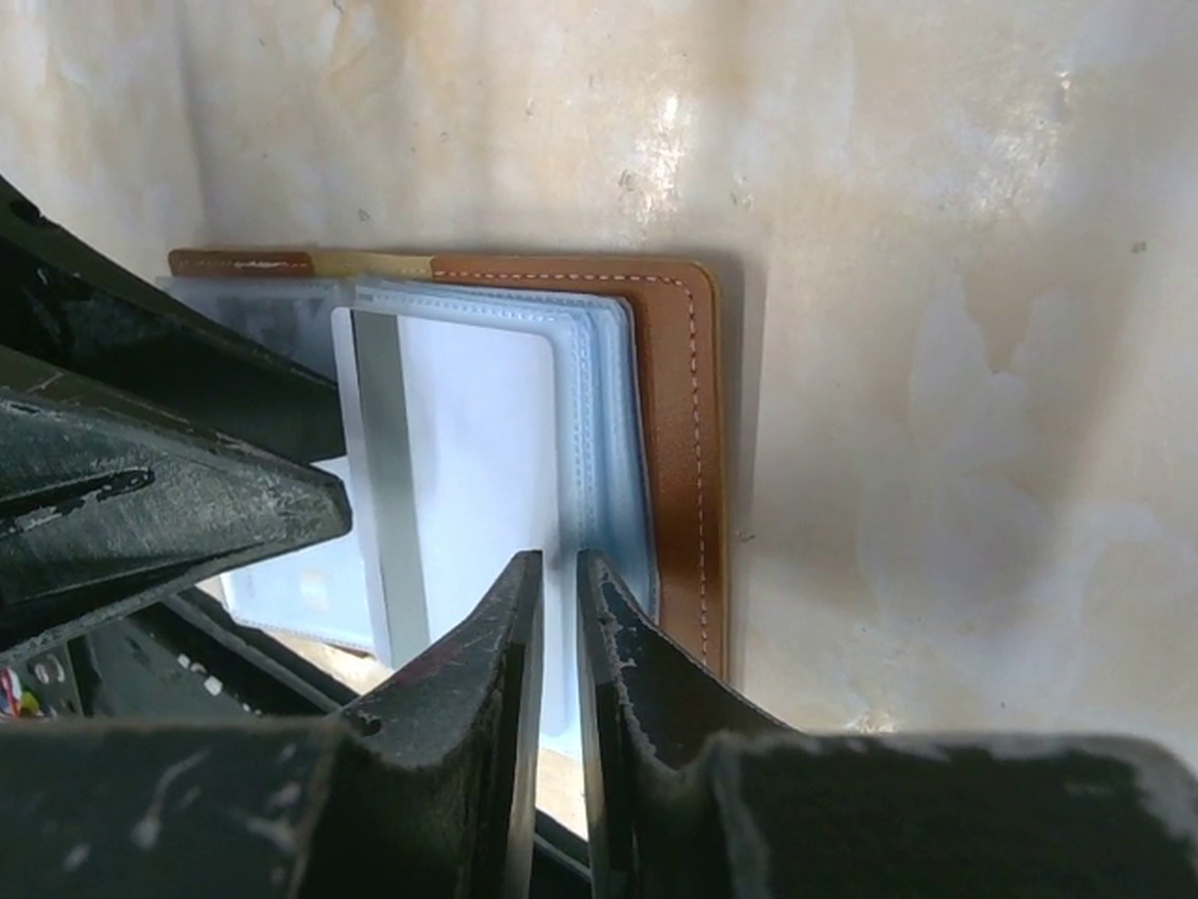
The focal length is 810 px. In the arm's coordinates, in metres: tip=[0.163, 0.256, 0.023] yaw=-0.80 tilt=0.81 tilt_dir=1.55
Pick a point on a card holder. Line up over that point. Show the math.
Card holder: pixel (691, 431)
Where the gripper would land: (567, 563)
Error right in the picture ≈ 0.022 m
Error up in the picture ≈ 0.029 m
Picture right, in the arm's axes = (cos(yaw), sin(yaw)) = (cos(-0.80), sin(-0.80)) = (0.697, -0.717)
Picture up, in the arm's axes = (-sin(yaw), cos(yaw)) = (0.717, 0.697)
Move = error right × picture right + error up × picture up = 0.022 × (0.697, -0.717) + 0.029 × (0.717, 0.697) = (0.036, 0.004) m
Target = tip + move = (0.163, 0.256) + (0.036, 0.004) = (0.199, 0.260) m
Distance to move = √(0.036² + 0.004²) = 0.036 m
Lined up before the move (within 0.02 m)? 0.036 ≥ 0.02, so no
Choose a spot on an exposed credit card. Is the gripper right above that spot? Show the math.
Exposed credit card: pixel (472, 450)
Where the gripper would land: (567, 563)
Error right in the picture ≈ -0.021 m
Error up in the picture ≈ 0.018 m
Picture right, in the arm's axes = (cos(yaw), sin(yaw)) = (cos(-0.80), sin(-0.80)) = (0.697, -0.717)
Picture up, in the arm's axes = (-sin(yaw), cos(yaw)) = (0.717, 0.697)
Move = error right × picture right + error up × picture up = -0.021 × (0.697, -0.717) + 0.018 × (0.717, 0.697) = (-0.002, 0.028) m
Target = tip + move = (0.163, 0.256) + (-0.002, 0.028) = (0.161, 0.284) m
Distance to move = √((-0.002)² + 0.028²) = 0.028 m
Lined up (within 0.02 m)? 0.028 ≥ 0.02, so no
